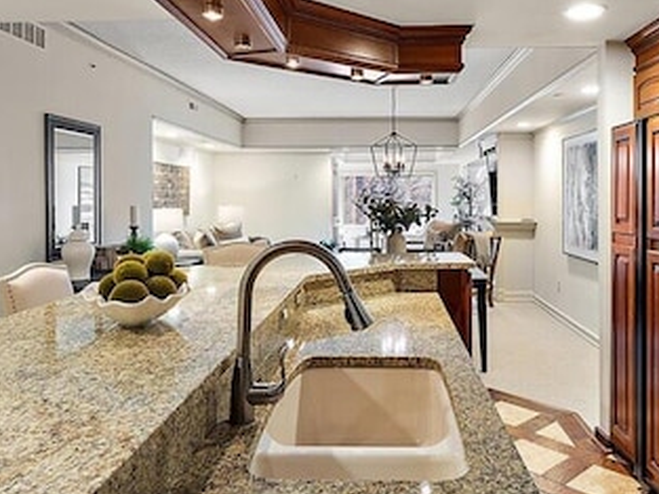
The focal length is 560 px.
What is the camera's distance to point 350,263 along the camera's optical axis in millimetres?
3186

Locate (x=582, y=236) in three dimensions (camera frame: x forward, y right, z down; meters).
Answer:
(5.31, 2.52, -0.11)

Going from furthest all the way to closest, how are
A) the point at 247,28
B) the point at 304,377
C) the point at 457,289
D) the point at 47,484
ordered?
the point at 457,289, the point at 247,28, the point at 304,377, the point at 47,484

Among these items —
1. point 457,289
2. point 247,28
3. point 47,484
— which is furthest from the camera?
point 457,289

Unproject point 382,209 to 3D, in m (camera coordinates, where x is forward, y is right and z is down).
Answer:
(3.63, 0.36, -0.26)

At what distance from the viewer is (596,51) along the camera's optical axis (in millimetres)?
3018

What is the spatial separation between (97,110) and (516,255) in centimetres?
503

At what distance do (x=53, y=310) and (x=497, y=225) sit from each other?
595 cm

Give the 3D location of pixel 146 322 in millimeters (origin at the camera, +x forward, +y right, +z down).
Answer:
(1605, -487, 200)

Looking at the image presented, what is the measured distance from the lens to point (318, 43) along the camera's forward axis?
2630mm

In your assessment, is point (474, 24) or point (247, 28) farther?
point (474, 24)

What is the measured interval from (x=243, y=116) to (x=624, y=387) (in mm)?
6804

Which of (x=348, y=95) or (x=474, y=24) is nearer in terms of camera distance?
(x=474, y=24)

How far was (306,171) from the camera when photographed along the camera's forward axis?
10125 mm

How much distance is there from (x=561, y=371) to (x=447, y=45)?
9.15 ft

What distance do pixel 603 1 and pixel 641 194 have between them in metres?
0.89

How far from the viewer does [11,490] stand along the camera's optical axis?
74cm

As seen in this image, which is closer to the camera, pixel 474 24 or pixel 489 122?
pixel 474 24

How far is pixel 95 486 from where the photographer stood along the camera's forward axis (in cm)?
74

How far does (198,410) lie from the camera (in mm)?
1103

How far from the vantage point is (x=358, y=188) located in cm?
1271

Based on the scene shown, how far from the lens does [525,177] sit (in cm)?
687

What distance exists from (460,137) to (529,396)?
17.3ft
